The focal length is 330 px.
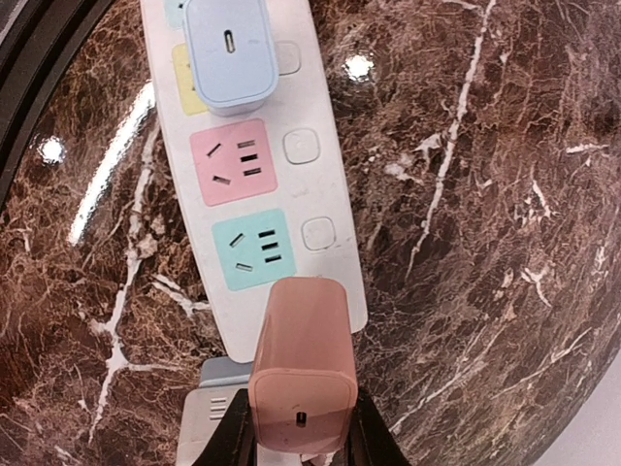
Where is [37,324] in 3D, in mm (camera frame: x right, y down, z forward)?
(-175, 60, 166)

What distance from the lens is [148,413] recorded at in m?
0.196

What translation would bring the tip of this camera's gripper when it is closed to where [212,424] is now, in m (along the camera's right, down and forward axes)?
(-0.043, 0.039, 0.043)

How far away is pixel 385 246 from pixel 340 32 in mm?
129

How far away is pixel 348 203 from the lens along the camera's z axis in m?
0.158

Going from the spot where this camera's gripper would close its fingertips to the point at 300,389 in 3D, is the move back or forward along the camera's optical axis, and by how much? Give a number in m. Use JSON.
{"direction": "back", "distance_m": 0.019}

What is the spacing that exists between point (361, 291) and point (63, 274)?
0.175 meters

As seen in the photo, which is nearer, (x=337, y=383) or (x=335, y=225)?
(x=337, y=383)

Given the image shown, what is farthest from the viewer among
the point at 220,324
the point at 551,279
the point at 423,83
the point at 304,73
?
the point at 551,279

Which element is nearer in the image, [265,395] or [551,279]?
[265,395]

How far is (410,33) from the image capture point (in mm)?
170

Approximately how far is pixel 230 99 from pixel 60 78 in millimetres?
128

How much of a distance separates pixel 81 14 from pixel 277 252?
177mm

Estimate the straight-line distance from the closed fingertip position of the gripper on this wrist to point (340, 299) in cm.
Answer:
3.5

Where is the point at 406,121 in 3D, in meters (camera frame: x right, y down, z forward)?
(0.062, -0.066, 0.183)

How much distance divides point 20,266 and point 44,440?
16.4 centimetres

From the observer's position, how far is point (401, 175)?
190 mm

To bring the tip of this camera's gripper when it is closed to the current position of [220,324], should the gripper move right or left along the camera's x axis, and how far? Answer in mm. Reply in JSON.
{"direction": "left", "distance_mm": 41}

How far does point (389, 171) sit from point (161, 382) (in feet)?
0.649

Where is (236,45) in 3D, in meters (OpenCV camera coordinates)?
(-0.021, -0.059, 0.092)

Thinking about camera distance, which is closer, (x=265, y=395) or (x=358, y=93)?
(x=265, y=395)

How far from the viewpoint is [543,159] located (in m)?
0.211

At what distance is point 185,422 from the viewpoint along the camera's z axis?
5.62 inches

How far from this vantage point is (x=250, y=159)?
14.3 centimetres

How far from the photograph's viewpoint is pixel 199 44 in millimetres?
90

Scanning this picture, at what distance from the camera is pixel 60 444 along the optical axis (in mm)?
189

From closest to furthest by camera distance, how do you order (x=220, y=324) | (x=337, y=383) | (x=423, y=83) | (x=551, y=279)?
1. (x=337, y=383)
2. (x=220, y=324)
3. (x=423, y=83)
4. (x=551, y=279)
